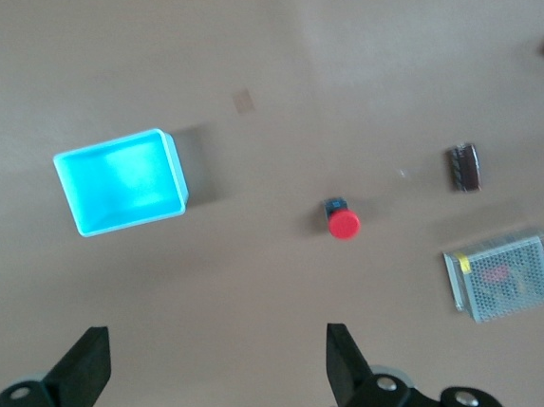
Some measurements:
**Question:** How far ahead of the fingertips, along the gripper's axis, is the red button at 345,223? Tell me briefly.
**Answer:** 29.8 centimeters forward.

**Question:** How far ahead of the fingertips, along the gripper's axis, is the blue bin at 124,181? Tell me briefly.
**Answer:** 37.5 centimeters forward.

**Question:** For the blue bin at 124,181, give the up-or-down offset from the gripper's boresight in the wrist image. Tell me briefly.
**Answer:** 4.9 centimeters up relative to the gripper axis.

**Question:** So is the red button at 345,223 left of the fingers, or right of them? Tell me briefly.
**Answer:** Looks like right.

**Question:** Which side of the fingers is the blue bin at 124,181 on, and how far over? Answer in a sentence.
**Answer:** I'd say 16.2 centimeters left.

